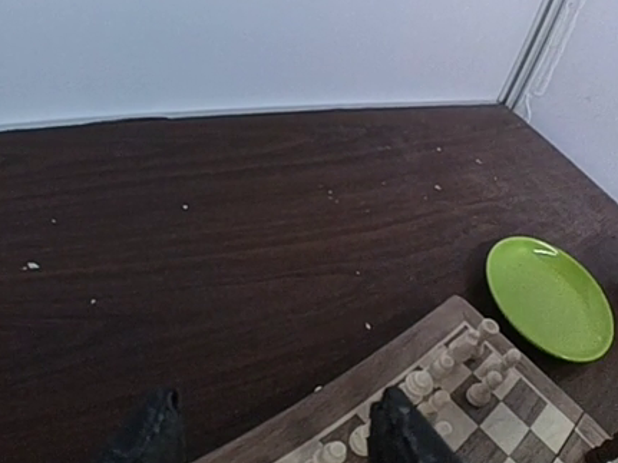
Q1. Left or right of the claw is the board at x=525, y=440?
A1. right

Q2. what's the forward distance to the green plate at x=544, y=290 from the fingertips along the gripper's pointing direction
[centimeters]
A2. 26 centimeters

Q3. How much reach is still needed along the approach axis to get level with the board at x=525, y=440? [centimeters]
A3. 9 centimeters

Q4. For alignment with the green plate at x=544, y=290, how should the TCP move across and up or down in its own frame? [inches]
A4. right: 10 inches; down: 8 inches

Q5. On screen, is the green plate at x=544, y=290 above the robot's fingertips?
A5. yes

